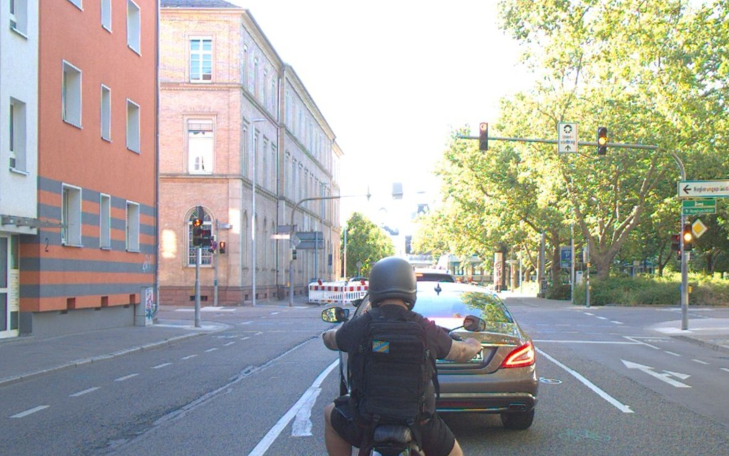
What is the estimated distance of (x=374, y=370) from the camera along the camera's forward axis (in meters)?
4.88

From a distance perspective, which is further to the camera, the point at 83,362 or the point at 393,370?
the point at 83,362

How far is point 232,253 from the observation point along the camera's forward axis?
160 feet

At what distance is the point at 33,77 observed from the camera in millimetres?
22341

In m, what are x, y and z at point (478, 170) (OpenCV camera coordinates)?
(8.52, -4.07, 74.25)

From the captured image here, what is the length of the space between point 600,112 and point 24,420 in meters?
41.2

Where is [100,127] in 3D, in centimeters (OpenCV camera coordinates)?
(-678, -246, 2658)

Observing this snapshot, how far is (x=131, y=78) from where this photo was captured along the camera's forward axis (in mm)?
29383

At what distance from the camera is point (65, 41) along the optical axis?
79.1 feet

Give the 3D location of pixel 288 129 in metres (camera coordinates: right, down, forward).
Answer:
(-4.64, -5.78, 62.39)

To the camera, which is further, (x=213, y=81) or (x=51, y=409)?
(x=213, y=81)

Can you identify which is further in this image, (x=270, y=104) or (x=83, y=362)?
(x=270, y=104)

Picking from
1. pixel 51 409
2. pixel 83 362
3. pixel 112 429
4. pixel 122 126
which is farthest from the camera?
pixel 122 126

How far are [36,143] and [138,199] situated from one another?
295 inches

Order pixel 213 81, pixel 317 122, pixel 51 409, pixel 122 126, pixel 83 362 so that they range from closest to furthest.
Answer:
pixel 51 409 → pixel 83 362 → pixel 122 126 → pixel 213 81 → pixel 317 122

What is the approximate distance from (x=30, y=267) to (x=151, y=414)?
12.0 meters

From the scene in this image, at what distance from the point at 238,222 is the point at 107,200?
70.2 feet

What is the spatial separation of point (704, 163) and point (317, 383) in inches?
1534

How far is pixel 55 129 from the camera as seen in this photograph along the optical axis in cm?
2345

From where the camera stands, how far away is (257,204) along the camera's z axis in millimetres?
54047

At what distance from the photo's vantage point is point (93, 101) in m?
26.1

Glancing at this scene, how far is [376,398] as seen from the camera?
15.6ft

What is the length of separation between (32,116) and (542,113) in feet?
114
